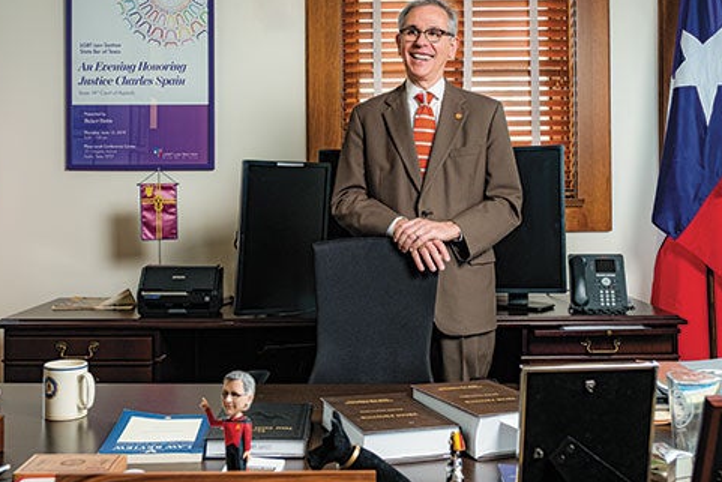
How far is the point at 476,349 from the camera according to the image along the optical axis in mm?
2592

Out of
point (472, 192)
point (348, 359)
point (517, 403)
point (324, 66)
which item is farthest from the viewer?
point (324, 66)

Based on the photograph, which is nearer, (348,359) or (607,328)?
(348,359)

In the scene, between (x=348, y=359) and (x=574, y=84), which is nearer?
(x=348, y=359)

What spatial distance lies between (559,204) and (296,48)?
1.20 m

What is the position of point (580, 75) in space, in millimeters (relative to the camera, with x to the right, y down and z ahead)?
(866, -652, 3420)

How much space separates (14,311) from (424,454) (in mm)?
2688

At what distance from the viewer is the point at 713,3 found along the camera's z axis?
322 cm

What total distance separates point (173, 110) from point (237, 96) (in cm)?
26

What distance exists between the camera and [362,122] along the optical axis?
275 cm

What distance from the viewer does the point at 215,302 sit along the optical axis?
9.74ft

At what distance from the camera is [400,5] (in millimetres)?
3436

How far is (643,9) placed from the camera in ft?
11.3

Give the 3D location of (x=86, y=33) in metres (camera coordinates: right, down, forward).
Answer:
(-1.08, -0.82, 3.42)

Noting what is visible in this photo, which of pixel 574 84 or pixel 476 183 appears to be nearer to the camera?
pixel 476 183

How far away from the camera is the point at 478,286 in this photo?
8.47 feet

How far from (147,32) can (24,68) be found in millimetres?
512

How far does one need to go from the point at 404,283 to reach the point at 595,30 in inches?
66.5

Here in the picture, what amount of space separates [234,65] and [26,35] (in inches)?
32.8

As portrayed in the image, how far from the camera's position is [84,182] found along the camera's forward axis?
3442 mm

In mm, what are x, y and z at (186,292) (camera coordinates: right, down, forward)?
(-597, 175, 2950)

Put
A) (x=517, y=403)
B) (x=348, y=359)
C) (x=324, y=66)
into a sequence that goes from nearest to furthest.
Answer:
1. (x=517, y=403)
2. (x=348, y=359)
3. (x=324, y=66)

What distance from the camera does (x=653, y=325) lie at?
2920mm
